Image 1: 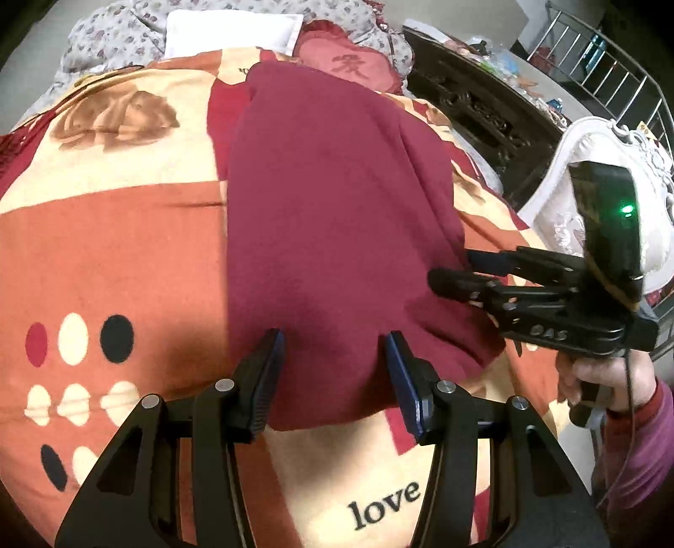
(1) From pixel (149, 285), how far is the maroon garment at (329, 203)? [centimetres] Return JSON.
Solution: {"estimate_cm": 12.7}
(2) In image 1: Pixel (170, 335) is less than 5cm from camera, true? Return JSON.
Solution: {"estimate": false}
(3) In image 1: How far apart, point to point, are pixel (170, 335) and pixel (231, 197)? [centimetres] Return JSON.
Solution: {"estimate_cm": 9.0}
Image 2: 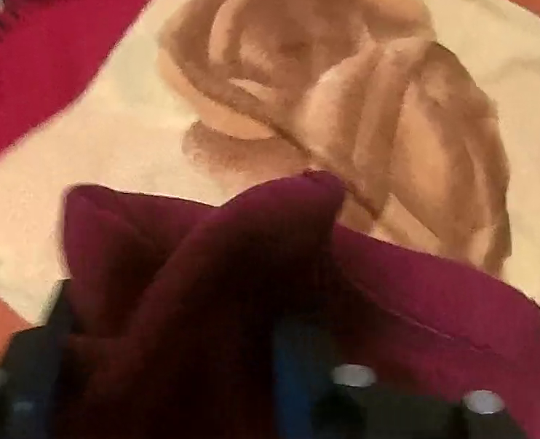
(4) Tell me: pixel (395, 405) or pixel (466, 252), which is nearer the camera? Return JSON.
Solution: {"estimate": "pixel (395, 405)"}
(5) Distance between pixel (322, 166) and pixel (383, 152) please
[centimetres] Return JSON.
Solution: {"estimate_cm": 3.2}
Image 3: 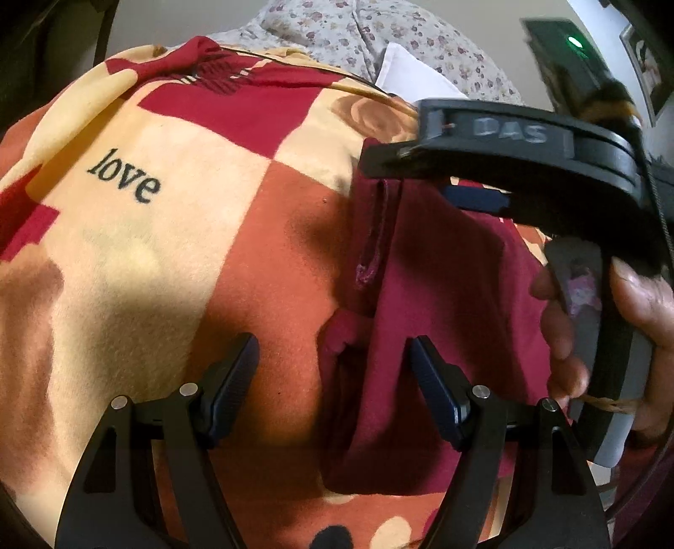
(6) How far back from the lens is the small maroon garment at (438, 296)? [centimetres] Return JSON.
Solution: {"estimate_cm": 13.1}
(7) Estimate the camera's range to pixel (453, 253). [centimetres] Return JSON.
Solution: {"estimate_cm": 14.1}
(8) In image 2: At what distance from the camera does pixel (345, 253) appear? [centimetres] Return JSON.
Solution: {"estimate_cm": 13.9}
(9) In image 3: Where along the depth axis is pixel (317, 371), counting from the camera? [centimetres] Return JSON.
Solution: {"estimate_cm": 12.4}
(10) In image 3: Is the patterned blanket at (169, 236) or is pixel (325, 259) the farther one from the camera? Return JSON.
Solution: {"estimate": "pixel (325, 259)"}
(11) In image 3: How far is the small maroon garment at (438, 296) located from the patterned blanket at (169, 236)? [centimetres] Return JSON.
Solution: {"estimate_cm": 14.1}
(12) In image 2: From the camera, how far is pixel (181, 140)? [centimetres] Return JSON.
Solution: {"estimate_cm": 16.9}
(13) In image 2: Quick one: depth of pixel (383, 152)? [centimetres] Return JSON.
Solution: {"estimate_cm": 18.7}
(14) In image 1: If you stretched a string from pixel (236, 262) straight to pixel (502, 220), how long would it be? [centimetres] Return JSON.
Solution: {"estimate_cm": 47.8}
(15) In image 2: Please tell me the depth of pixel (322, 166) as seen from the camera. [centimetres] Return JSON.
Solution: {"estimate_cm": 17.6}
